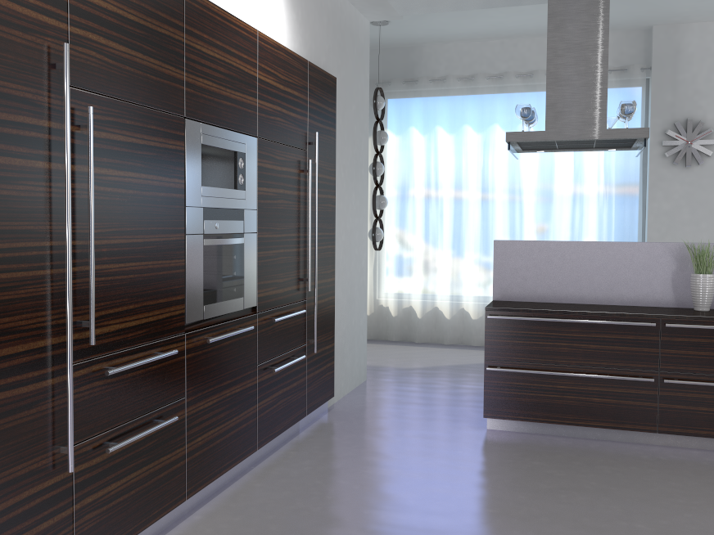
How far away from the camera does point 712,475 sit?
4192 mm

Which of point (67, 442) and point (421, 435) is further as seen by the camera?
point (421, 435)

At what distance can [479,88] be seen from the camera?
323 inches

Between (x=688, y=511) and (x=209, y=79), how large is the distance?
125 inches

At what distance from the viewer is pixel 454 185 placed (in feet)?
27.4

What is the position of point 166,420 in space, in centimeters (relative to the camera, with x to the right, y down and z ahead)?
(-83, 67, 316)

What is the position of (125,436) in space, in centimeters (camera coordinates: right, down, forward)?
(-94, 69, 294)

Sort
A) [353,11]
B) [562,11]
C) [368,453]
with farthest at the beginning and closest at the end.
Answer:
[353,11] > [562,11] > [368,453]

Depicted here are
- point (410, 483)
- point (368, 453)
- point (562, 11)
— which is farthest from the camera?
point (562, 11)

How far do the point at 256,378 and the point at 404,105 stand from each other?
5.17 metres

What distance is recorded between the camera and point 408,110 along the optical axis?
8.52 m

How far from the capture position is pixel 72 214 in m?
2.59

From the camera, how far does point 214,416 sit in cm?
367

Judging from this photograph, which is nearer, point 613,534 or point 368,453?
point 613,534

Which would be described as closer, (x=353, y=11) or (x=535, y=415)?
(x=535, y=415)

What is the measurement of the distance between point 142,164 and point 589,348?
10.3ft

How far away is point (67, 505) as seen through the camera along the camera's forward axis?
2.61 metres

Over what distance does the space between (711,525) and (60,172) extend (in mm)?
3283

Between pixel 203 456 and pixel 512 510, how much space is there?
1550 mm

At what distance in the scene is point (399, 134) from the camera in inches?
335

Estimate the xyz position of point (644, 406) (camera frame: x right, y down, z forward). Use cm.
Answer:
(184, 89, 471)

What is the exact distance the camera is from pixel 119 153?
2.85 meters

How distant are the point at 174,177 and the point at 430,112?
18.4ft
